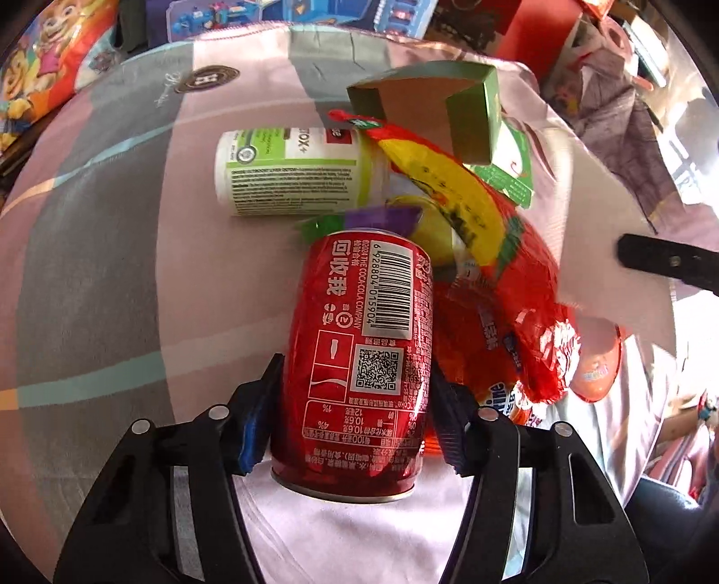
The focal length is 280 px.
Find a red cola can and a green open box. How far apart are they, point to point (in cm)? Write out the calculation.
Red cola can: pixel (359, 354), depth ≈ 8.3 cm
Green open box: pixel (427, 112), depth ≈ 14.2 cm
Offset across the image ≈ 13.9 cm
Depth offset = 14.2 - 8.3 = 5.9 cm
Straight-line distance = √(offset across the image² + depth offset²) = √(13.9² + 5.9²) = 15.1 cm
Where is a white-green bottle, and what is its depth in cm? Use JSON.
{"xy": [292, 175], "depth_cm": 12.2}
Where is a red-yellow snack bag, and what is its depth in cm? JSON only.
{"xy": [494, 269], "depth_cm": 10.3}
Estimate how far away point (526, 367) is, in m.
0.101
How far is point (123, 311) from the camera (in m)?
0.116
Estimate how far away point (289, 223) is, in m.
0.155
